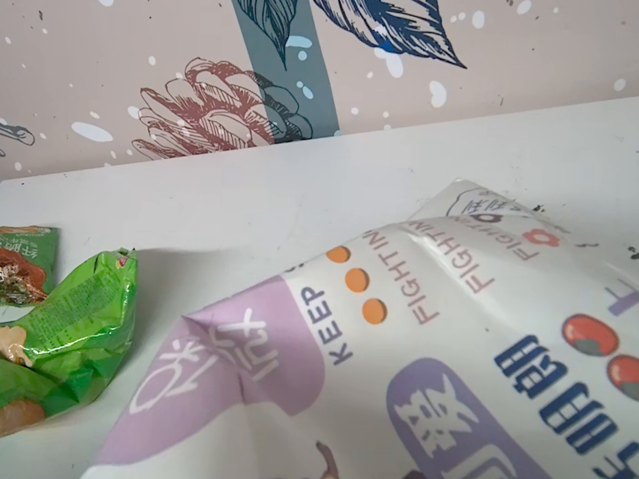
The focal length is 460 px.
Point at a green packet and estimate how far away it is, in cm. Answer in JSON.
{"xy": [30, 369], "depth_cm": 36.4}
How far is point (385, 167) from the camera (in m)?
0.480
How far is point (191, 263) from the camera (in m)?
0.482
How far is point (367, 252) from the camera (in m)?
0.171
